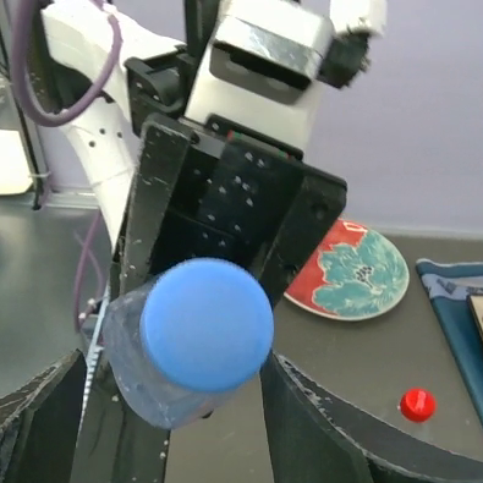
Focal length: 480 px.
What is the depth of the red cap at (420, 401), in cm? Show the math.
Real size ≈ 3.1 cm
Endpoints: (406, 417), (429, 393)
Size in pixels = √((429 - 406)² + (417 - 393)²) = 33 px
Depth = focal length · real size / size in pixels = 480 · 3.1 / 33 = 45.1 cm
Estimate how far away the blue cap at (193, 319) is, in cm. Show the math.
Real size ≈ 3.0 cm
Endpoints: (146, 304), (270, 345)
Size in pixels = √((270 - 146)² + (345 - 304)²) = 131 px
Depth = focal length · real size / size in pixels = 480 · 3.0 / 131 = 11.0 cm
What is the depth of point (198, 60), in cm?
29.2
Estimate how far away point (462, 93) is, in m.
0.705
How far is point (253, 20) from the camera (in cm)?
17.5
